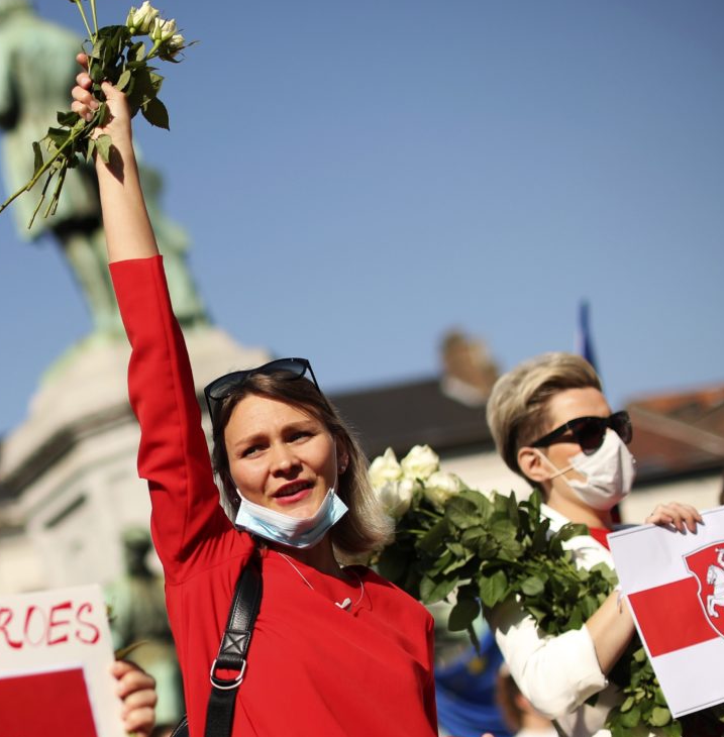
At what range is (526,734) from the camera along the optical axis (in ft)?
22.2

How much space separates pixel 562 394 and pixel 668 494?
29.9 m

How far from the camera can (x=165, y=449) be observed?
2812 mm

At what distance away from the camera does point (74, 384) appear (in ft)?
40.1

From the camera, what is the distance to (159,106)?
3117mm

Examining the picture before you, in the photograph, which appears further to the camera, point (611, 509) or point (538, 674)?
point (611, 509)

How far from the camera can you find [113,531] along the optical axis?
38.9 feet

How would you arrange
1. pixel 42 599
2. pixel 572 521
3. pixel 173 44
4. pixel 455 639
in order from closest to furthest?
pixel 42 599
pixel 173 44
pixel 572 521
pixel 455 639

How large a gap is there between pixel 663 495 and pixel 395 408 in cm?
1191

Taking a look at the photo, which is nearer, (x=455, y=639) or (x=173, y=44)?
(x=173, y=44)

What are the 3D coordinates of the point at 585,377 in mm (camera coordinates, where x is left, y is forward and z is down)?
(-672, 4132, 26)

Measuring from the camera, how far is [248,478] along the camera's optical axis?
3022mm

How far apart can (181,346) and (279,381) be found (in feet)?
1.09

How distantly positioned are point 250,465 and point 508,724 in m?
4.55

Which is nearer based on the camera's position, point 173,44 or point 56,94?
point 173,44

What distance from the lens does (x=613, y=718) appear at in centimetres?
360

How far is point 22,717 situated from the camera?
2.50 meters

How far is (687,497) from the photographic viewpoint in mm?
33203

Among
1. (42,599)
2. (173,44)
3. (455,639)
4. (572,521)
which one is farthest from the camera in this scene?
(455,639)

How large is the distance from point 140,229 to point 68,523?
998 cm

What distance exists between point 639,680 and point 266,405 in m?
1.30

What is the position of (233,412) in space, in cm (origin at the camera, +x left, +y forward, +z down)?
(29, 312, 10)

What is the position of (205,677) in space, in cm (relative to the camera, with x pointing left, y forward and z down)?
(31, 275, 62)
